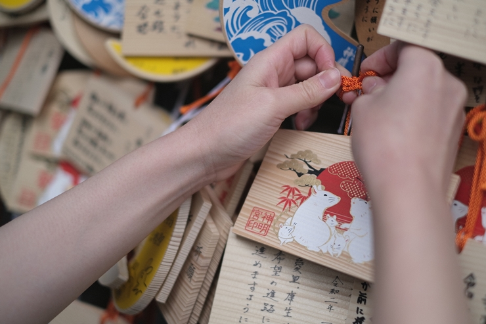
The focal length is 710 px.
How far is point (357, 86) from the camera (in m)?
0.499
